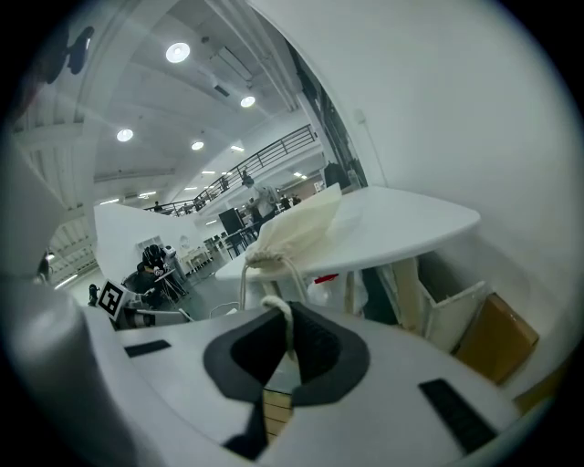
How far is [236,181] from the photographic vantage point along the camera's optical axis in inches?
280.58

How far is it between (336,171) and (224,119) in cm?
569.9

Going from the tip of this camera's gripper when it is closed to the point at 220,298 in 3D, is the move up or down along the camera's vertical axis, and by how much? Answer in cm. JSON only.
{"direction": "down", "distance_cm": 111.4}

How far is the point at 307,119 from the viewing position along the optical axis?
5235 millimetres

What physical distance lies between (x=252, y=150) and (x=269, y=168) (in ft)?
5.351

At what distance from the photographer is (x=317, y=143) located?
17.172 feet

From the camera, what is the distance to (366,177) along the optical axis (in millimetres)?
1133

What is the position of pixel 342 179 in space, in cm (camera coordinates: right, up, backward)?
(140.2, 148.0, -356.1)

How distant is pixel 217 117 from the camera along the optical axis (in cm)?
457.1

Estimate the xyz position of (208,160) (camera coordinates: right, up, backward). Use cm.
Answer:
(-487.0, 413.6, -670.2)

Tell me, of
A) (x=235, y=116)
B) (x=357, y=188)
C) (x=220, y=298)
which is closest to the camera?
(x=357, y=188)

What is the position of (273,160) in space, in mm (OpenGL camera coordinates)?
(-947, 3570, -6287)

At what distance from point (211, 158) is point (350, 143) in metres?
7.629

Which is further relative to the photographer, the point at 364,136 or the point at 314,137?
the point at 314,137

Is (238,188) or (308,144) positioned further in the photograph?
(238,188)

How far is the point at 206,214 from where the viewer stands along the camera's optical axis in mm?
7853

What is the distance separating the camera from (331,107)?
7.267 feet

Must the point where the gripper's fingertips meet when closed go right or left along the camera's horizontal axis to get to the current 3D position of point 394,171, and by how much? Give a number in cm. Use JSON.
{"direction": "right", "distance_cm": 58.3}

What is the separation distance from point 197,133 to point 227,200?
3.809 metres

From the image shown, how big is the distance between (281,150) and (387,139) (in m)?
6.593

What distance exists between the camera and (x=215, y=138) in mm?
5668

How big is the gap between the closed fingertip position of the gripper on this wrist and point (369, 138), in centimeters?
109.7

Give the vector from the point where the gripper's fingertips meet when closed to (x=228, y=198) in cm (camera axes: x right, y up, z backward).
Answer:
(-357.0, 194.6, -704.7)

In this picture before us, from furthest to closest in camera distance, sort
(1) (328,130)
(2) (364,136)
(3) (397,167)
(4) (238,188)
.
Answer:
(4) (238,188), (1) (328,130), (2) (364,136), (3) (397,167)

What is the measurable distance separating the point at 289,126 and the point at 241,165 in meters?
3.263

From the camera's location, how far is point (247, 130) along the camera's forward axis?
5.882 metres
